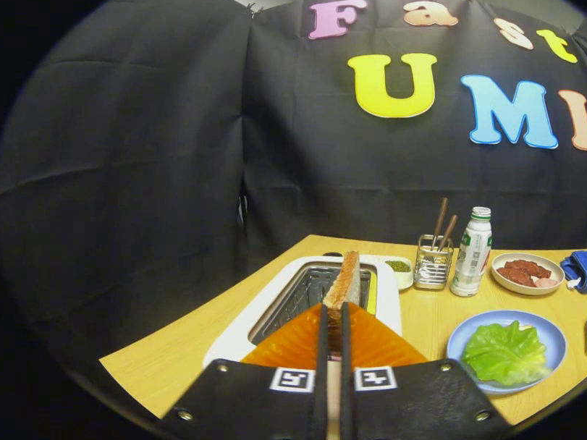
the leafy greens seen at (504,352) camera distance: 16.3 centimeters
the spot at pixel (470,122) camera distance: 55.6 centimeters
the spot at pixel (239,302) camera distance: 45.4 centimeters
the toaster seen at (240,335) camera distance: 14.1 centimeters
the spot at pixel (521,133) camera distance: 45.7 centimeters
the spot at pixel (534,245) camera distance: 50.9 centimeters
